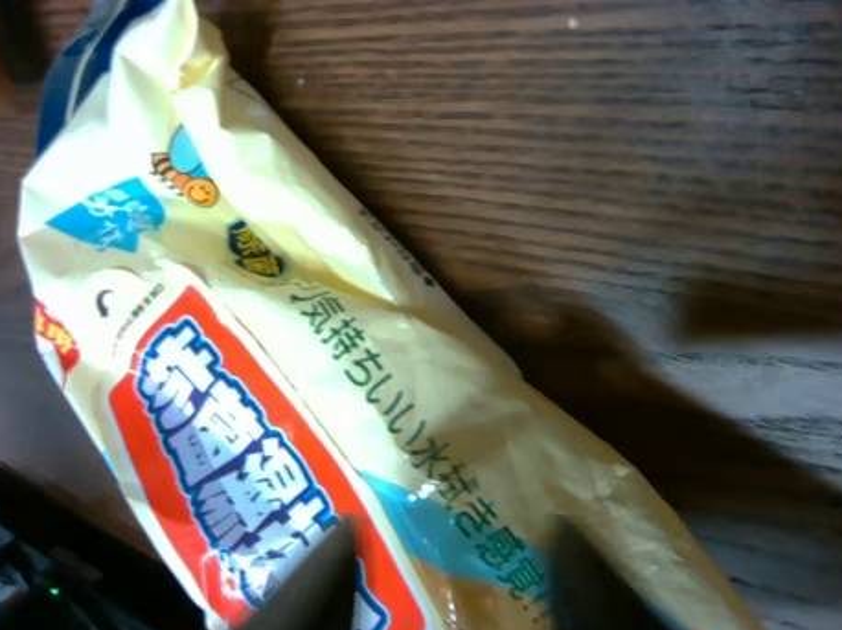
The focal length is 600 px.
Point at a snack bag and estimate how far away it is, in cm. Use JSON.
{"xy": [295, 395], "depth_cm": 10.9}
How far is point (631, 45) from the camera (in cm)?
9.0
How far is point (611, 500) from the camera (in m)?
0.102
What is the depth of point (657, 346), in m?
0.110
